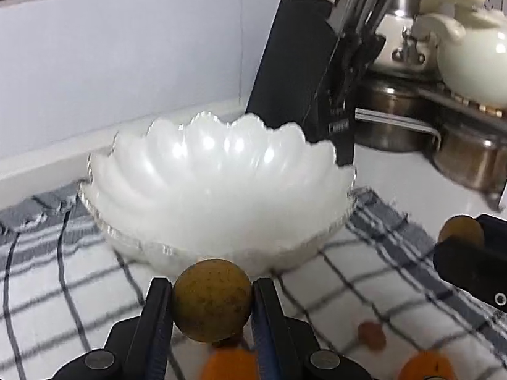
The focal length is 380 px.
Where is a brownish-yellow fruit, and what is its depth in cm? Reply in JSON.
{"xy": [213, 291], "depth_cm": 11.0}
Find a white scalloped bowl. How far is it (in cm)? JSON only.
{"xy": [241, 191], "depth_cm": 46.3}
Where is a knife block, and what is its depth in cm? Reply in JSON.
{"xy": [299, 74], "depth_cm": 45.7}
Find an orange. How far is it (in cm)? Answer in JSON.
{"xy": [231, 378], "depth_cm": 22.7}
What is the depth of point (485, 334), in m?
0.266
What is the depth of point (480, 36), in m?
0.362
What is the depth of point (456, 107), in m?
0.431
